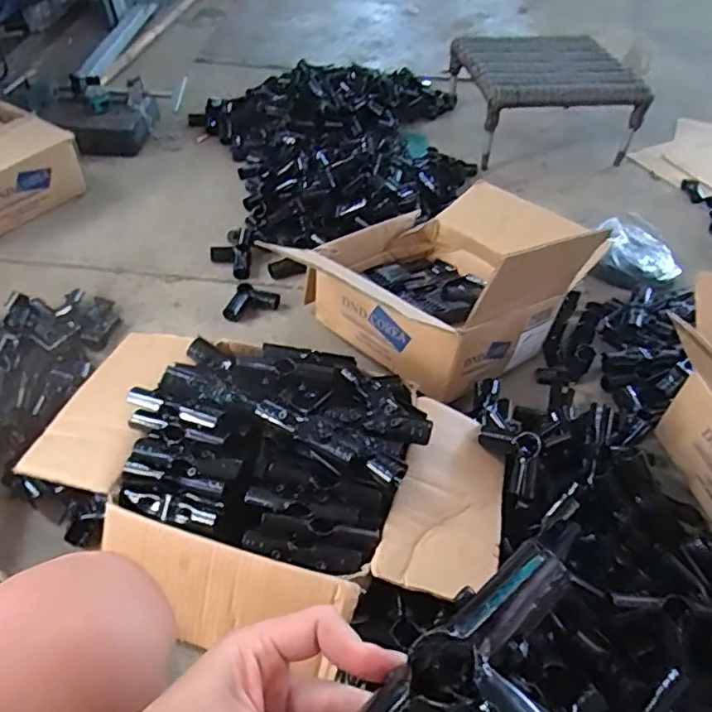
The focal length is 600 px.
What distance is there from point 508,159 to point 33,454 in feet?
4.420

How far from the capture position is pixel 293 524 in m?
0.675

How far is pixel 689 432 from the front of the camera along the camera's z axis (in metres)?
0.873

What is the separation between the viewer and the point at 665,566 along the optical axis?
26.48 inches

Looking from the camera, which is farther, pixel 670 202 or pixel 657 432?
pixel 670 202

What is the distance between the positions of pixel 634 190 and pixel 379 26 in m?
1.371

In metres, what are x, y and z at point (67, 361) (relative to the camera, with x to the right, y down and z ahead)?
(-0.467, 0.009, 0.977)

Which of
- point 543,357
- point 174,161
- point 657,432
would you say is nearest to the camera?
point 657,432

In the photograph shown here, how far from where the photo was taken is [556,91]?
1499mm

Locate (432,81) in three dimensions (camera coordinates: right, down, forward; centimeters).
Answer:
(23.6, -84.6, 186.2)

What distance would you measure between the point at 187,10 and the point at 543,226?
5.982 ft

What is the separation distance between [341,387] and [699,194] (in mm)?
1236

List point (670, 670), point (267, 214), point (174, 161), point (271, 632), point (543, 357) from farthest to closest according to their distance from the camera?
point (174, 161) > point (267, 214) > point (543, 357) > point (670, 670) > point (271, 632)

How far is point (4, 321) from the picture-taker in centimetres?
102.4

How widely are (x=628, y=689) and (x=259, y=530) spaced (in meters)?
0.416

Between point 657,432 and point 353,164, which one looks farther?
point 353,164

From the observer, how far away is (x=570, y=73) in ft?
5.008

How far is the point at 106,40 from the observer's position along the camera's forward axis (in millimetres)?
1892

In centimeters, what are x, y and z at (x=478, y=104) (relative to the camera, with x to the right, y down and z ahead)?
(38.3, -78.2, 188.2)

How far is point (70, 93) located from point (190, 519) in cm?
134.0

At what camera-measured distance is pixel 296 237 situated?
4.042ft

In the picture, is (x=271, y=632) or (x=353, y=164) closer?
(x=271, y=632)

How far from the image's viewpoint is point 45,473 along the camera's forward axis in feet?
2.398
